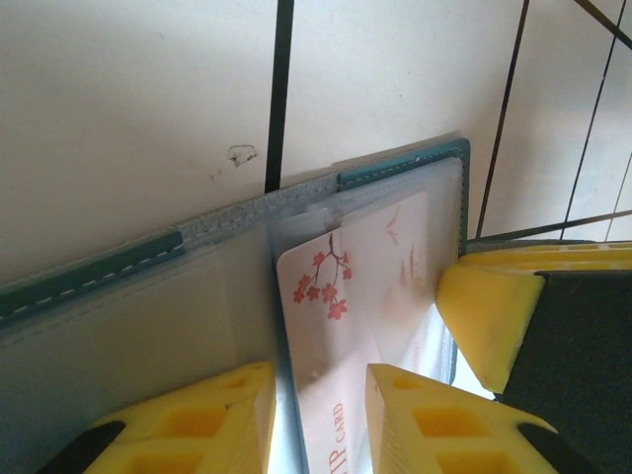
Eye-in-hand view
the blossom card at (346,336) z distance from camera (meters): 0.11
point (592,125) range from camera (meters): 0.21
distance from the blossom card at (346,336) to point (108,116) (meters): 0.08
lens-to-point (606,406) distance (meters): 0.09
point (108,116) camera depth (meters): 0.06
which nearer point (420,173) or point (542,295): point (542,295)
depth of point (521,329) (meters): 0.10
